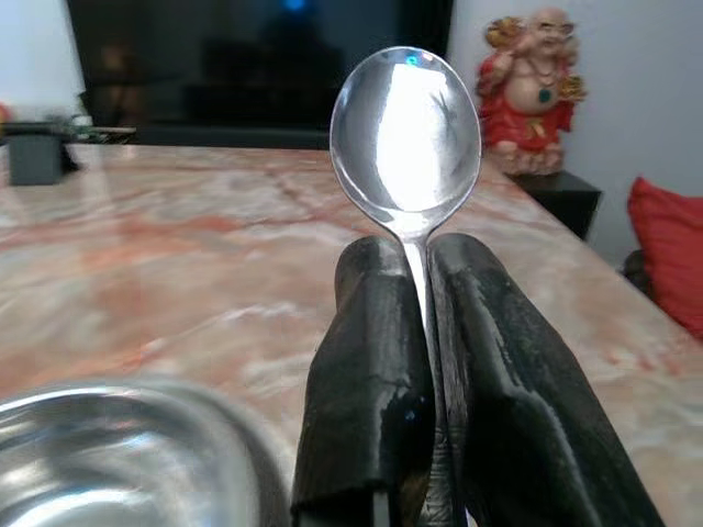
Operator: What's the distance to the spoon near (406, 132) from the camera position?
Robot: The camera is 11.6 cm from the spoon near (406, 132).
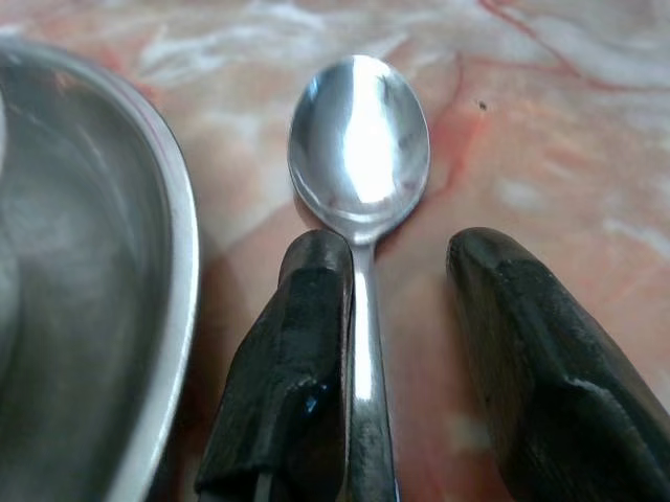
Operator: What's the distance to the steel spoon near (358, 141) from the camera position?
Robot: The camera is 11.4 cm from the steel spoon near (358, 141).
